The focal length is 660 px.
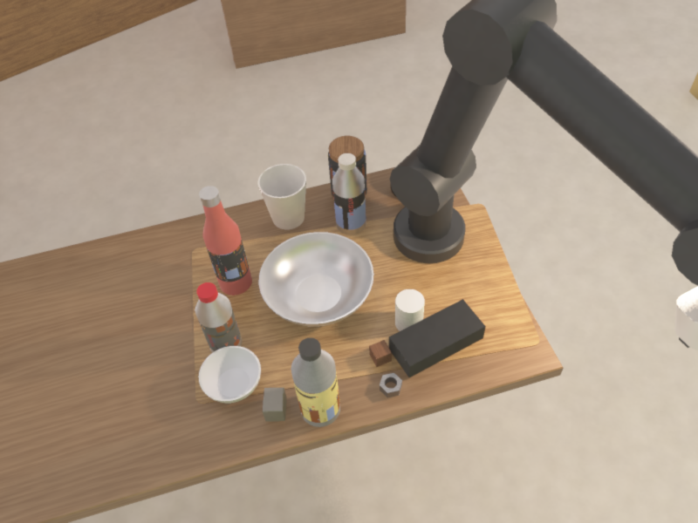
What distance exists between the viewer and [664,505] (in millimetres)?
1639

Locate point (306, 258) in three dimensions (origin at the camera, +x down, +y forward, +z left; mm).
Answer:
(-6, 1205, 77)

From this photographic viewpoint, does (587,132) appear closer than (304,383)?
Yes

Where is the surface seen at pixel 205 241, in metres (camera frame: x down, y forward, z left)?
(-0.034, 1.082, 0.235)

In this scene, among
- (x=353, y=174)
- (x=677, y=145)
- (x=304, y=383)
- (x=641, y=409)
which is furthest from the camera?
(x=641, y=409)

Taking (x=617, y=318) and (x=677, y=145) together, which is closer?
(x=677, y=145)

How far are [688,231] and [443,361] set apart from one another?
17.40 inches

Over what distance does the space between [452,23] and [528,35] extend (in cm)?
9.3

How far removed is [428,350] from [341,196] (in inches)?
12.68

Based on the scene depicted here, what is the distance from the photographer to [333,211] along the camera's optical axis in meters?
1.302

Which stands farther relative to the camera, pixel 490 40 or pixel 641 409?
pixel 641 409

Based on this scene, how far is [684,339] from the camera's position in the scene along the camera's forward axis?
0.900 m

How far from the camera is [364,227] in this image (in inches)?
49.77

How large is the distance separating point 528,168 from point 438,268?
133.5 cm

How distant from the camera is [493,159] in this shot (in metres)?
2.433

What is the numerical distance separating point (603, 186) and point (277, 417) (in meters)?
1.721

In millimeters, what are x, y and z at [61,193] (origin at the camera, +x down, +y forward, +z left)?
(-252, 2428, 1056)

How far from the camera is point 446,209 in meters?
1.143

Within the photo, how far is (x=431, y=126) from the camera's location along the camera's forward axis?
3.284 feet

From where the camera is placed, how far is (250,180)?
2.421m

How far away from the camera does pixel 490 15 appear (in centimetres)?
77.6

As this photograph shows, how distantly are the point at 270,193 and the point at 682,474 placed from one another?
1276 millimetres

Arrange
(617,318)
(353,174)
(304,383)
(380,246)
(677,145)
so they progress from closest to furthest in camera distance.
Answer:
(677,145) < (304,383) < (353,174) < (380,246) < (617,318)
